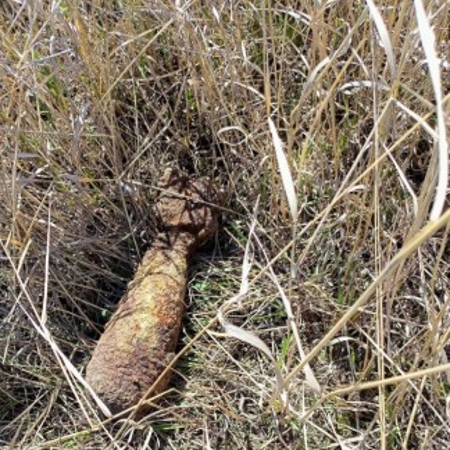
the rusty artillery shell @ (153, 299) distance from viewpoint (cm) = 116.9
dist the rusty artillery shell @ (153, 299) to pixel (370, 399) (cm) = 25.4
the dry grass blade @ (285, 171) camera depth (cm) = 97.8
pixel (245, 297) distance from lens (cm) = 119.7
